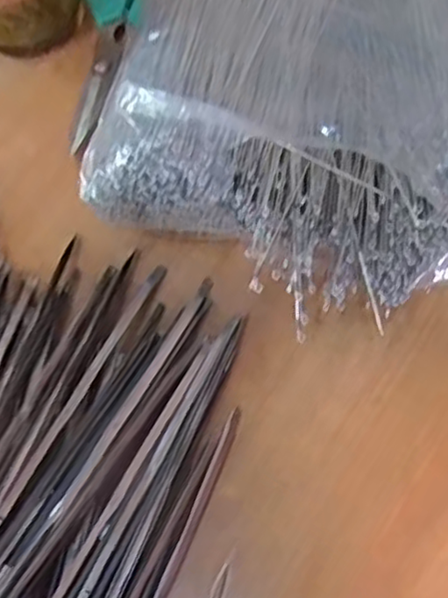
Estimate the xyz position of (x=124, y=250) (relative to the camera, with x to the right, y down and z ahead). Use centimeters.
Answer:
(-4.9, -2.2, 36.2)

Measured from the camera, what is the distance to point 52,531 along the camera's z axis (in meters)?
0.270

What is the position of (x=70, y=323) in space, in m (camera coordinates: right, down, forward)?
(-0.073, 0.015, 0.338)

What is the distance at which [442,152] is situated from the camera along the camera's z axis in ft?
0.971

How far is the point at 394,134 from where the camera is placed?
312mm

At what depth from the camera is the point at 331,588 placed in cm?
25.8

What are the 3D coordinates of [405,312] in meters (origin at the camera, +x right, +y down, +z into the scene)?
(0.091, 0.007, 0.319)

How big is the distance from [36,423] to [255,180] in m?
0.146

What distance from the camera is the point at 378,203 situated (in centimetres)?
30.1

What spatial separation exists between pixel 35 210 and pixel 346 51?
18.1 cm

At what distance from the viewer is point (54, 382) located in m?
0.314

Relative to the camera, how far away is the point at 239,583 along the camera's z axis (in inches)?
10.37

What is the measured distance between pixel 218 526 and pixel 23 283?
160 millimetres

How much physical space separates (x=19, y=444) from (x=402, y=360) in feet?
0.581

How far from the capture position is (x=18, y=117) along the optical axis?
42.5 centimetres

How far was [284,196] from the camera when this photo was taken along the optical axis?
0.320 m
